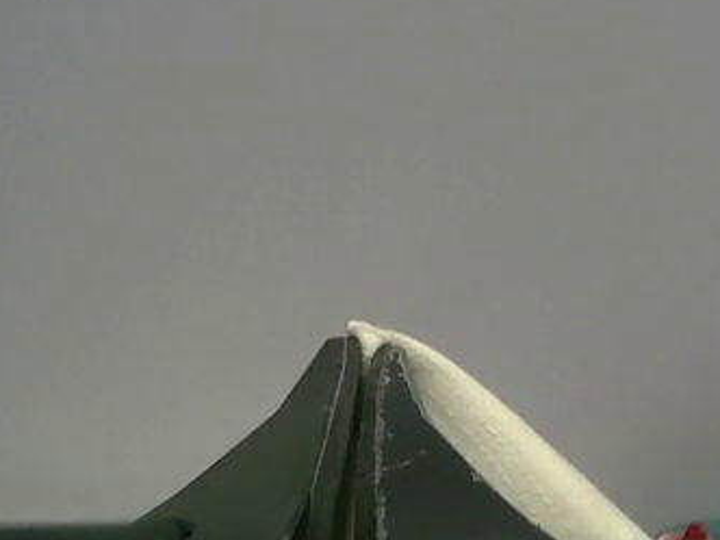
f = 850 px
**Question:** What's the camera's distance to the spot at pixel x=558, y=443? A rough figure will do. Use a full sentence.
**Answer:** Seen from the camera, the spot at pixel x=558, y=443 lies at a depth of 30 in.

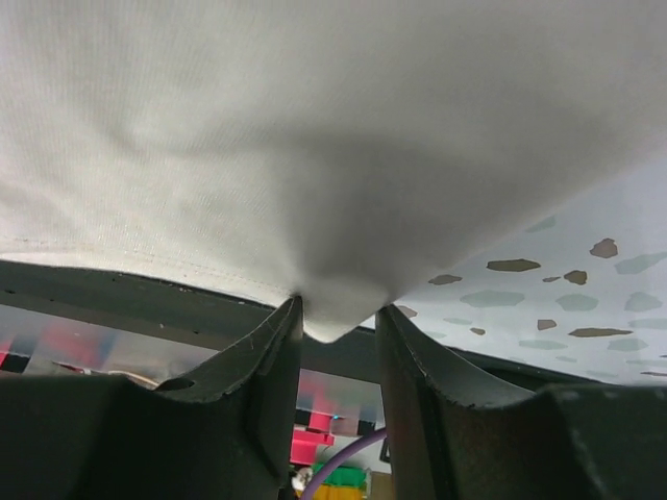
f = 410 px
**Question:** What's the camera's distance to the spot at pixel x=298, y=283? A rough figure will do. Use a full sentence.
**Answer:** Seen from the camera, the spot at pixel x=298, y=283 lies at a depth of 6 in.

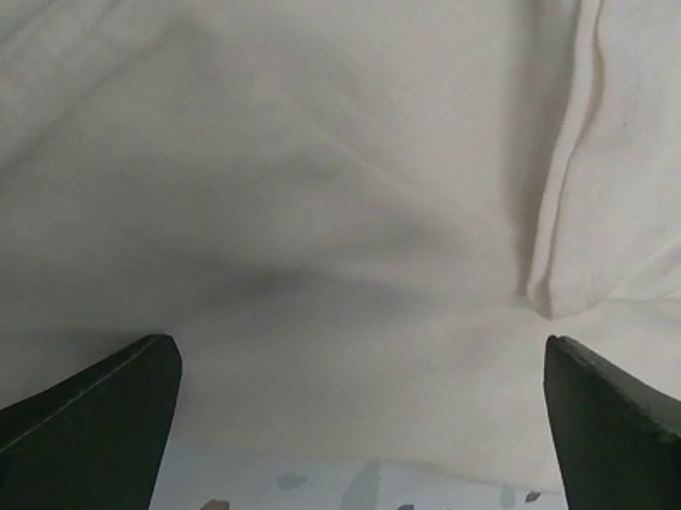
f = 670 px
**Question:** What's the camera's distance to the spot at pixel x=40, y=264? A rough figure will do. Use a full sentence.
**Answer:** Seen from the camera, the spot at pixel x=40, y=264 lies at a depth of 5 in.

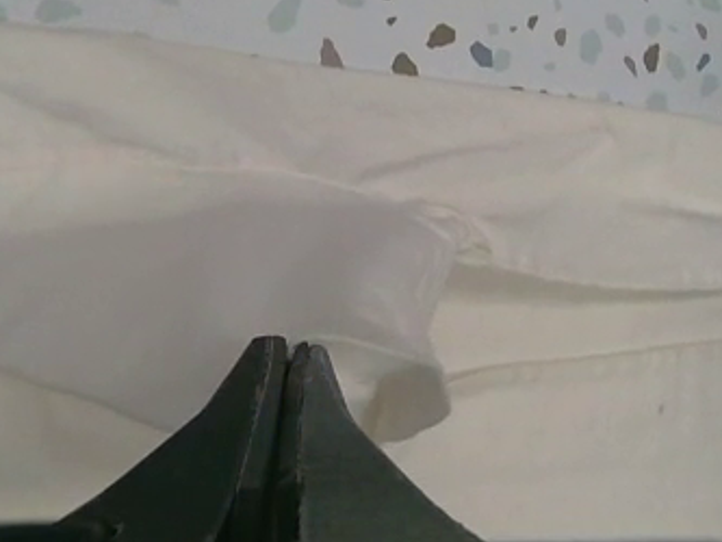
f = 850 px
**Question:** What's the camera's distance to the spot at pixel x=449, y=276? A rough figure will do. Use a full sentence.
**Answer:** Seen from the camera, the spot at pixel x=449, y=276 lies at a depth of 16 in.

